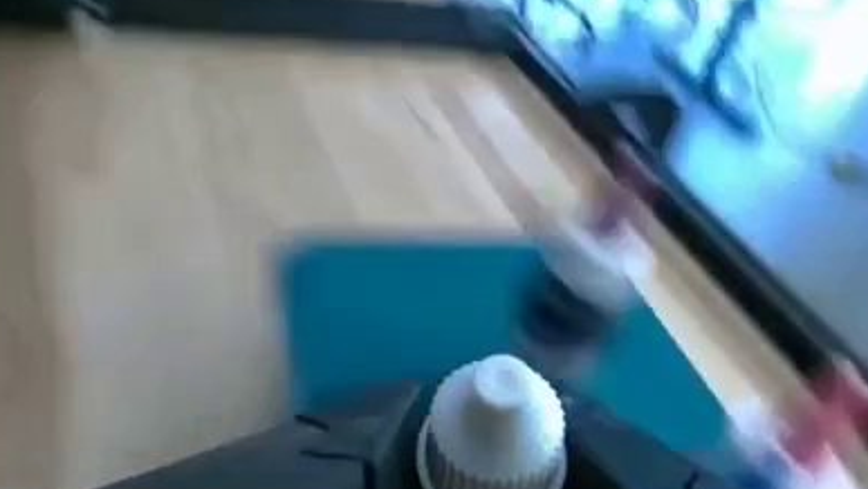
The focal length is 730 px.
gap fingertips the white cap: 3.2 cm
